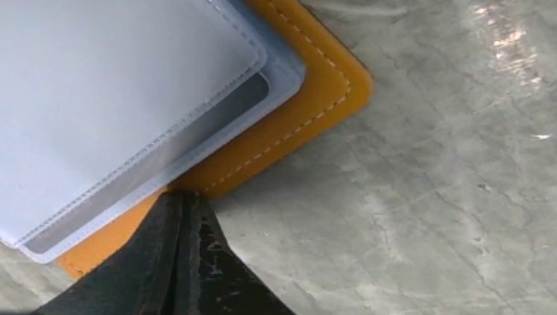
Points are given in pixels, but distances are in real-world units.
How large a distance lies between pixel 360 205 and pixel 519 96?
0.041 meters

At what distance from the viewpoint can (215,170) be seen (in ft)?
0.447

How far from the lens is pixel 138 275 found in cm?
9.2

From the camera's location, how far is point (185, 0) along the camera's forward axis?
108 mm

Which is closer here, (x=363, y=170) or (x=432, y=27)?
(x=432, y=27)

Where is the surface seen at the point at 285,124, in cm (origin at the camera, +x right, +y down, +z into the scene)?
(0.1, -0.7, 12.6)

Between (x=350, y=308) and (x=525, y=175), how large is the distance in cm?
5.8

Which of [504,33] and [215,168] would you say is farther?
[215,168]

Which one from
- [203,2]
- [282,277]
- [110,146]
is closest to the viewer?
[203,2]

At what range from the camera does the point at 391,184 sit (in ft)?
0.448

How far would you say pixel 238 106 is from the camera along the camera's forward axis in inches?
4.69

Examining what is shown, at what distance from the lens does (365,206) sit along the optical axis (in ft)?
0.466

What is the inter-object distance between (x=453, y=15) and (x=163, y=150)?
61 mm

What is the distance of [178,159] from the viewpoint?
0.426ft

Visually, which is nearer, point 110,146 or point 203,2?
point 203,2

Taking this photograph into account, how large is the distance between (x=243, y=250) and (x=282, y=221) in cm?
1.6

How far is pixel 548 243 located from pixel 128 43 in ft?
0.310

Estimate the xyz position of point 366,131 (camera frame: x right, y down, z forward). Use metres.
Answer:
(0.017, -0.005, 0.129)

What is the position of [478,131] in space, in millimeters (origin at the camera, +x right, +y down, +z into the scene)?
(37, -5, 124)

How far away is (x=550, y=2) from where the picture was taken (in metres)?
0.106

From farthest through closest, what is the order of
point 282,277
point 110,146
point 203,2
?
point 282,277 → point 110,146 → point 203,2

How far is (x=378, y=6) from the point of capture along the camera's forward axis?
0.112m
